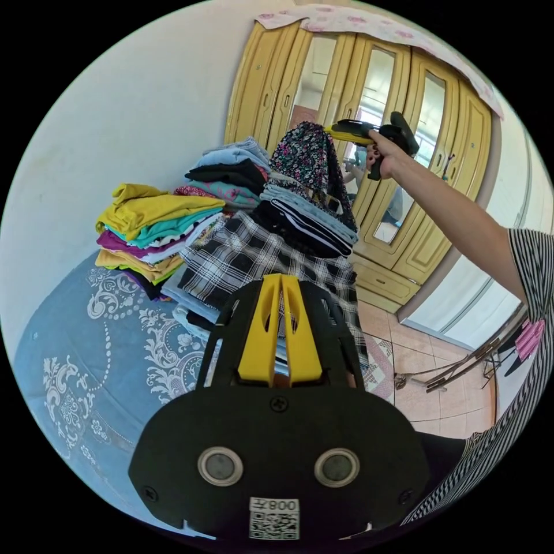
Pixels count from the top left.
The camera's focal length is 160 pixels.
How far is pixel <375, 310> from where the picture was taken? 133.1 centimeters
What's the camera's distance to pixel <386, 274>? 108.7 centimeters
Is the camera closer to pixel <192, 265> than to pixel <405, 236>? yes
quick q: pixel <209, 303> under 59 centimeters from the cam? yes
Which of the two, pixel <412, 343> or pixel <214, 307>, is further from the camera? pixel <412, 343>
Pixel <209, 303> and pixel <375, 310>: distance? 146.9 centimeters
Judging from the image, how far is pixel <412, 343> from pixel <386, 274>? 74.1 centimeters
